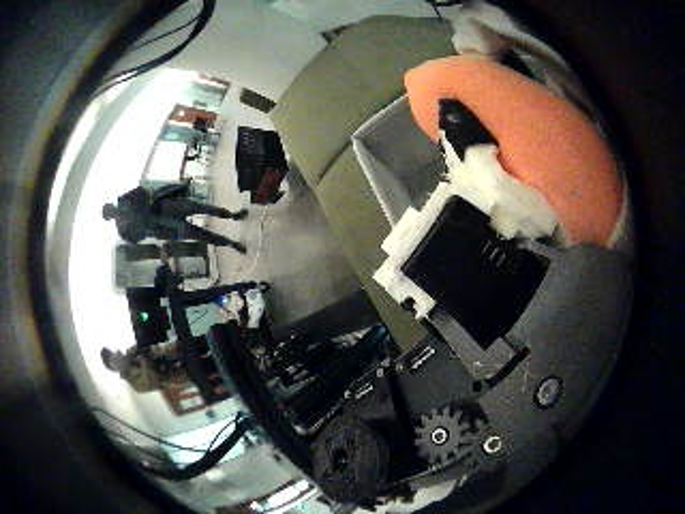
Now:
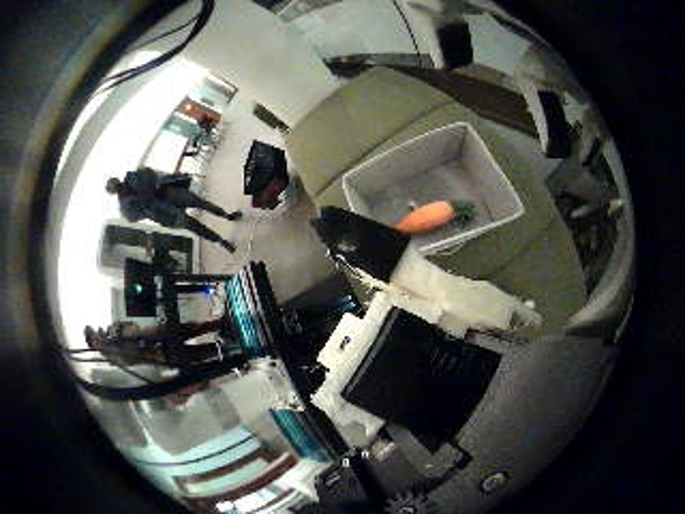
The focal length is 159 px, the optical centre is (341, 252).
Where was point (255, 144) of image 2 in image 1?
[242, 130]
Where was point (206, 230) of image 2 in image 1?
[212, 235]
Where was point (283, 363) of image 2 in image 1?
[289, 458]
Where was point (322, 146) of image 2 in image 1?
[316, 110]
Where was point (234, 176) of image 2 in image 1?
[235, 172]
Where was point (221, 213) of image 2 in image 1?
[225, 214]
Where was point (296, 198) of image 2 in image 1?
[301, 186]
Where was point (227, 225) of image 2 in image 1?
[235, 226]
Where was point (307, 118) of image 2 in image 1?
[294, 85]
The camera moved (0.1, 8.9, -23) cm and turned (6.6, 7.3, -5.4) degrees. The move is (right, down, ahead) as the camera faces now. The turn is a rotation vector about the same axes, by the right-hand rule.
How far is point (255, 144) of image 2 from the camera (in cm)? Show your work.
Match in image 1: (242, 130)
Lens distortion: too large to triangulate
Depth by eye ≈ 96.3 cm
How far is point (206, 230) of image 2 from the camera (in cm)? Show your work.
Match in image 1: (212, 235)
Lens distortion: too large to triangulate
Depth by eye ≈ 147.9 cm
